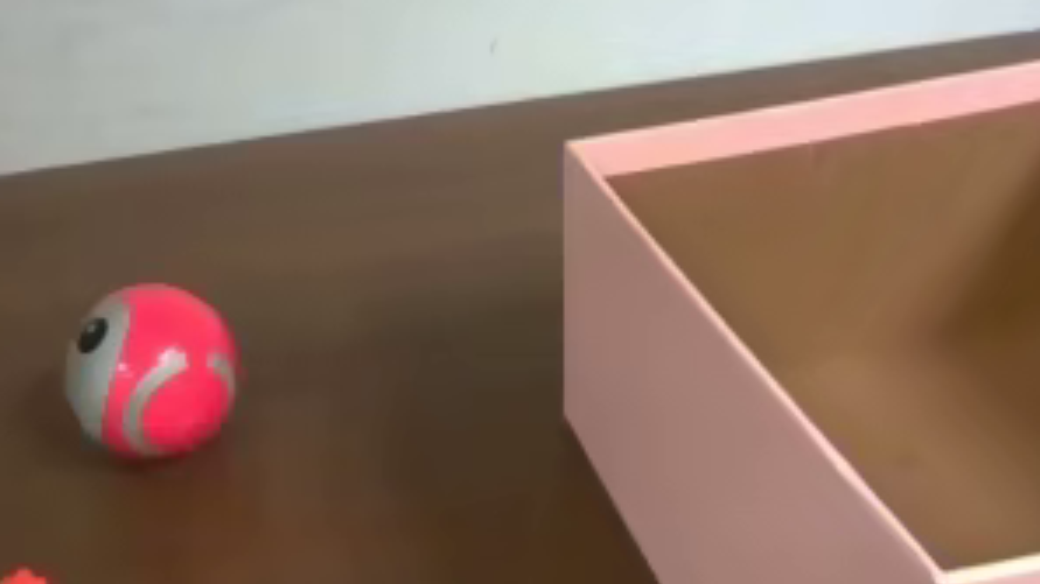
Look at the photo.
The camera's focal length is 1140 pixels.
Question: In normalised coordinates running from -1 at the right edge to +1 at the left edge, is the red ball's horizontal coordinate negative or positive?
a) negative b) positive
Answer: b

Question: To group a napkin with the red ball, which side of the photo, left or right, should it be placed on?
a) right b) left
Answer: b

